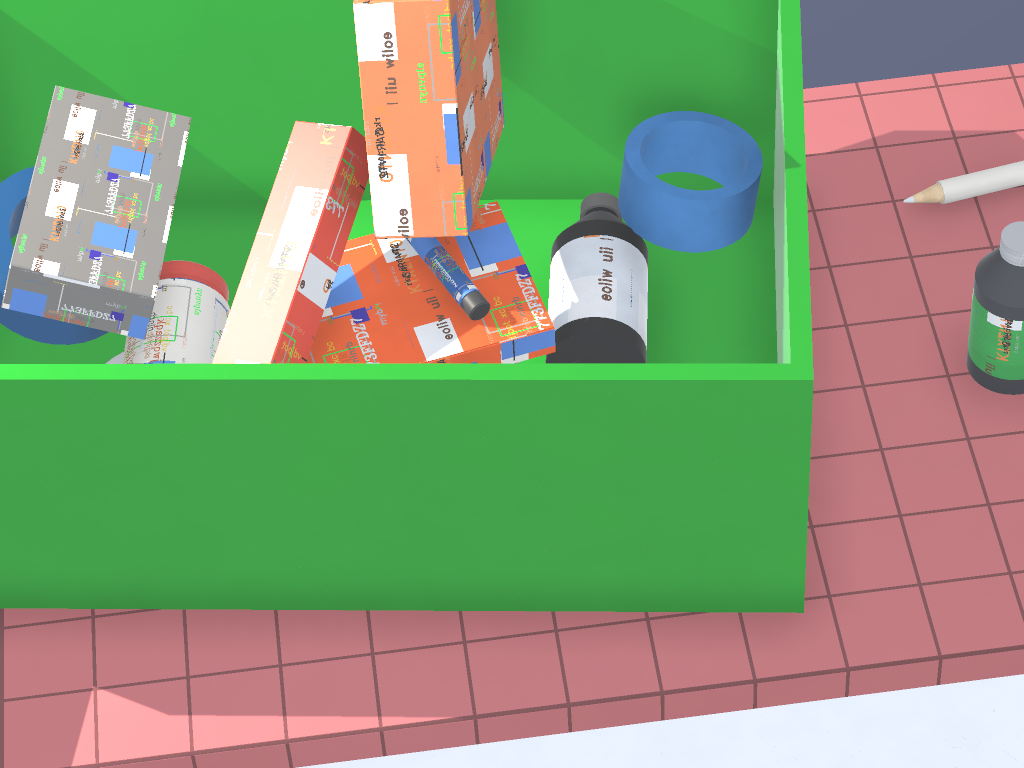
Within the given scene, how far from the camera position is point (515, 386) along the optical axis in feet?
5.63

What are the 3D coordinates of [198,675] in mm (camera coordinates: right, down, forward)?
(-201, 187, 1849)

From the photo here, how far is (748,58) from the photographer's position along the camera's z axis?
2.02 meters

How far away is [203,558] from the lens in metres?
1.85

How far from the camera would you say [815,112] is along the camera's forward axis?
2.19 metres

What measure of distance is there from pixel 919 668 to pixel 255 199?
2.082 feet

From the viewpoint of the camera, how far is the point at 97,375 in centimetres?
173.0

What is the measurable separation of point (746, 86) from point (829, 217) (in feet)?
0.42

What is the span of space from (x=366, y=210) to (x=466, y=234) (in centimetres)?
32.7

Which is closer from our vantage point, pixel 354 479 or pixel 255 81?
pixel 354 479

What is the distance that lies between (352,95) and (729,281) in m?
0.30

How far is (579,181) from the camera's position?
211.9 centimetres

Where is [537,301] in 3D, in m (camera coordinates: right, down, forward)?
(0.016, -0.053, 1.858)

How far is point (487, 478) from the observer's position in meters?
1.78

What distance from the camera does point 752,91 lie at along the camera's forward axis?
2047mm

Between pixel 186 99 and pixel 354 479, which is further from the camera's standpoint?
pixel 186 99

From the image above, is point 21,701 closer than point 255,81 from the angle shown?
Yes
